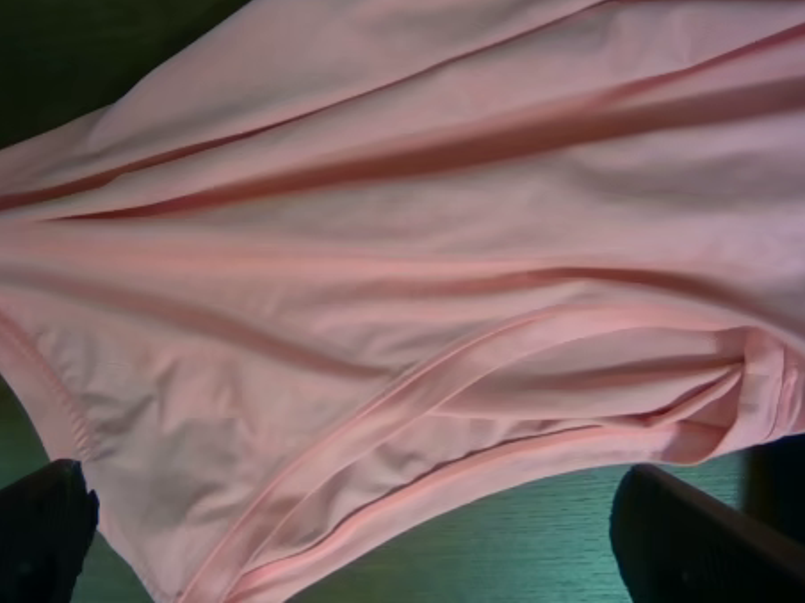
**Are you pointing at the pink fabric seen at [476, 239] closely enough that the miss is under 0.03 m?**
No.

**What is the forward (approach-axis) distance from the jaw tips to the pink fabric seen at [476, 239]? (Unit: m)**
0.201

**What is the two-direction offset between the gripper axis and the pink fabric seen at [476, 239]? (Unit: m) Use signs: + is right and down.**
[0.061, 0.030]

